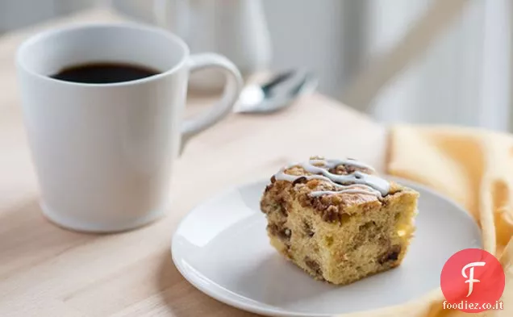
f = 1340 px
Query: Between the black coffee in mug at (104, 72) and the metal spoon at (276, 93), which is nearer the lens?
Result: the black coffee in mug
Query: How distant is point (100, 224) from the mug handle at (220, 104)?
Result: 0.095 metres
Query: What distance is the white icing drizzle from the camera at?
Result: 0.610 metres
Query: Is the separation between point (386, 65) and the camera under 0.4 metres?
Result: no
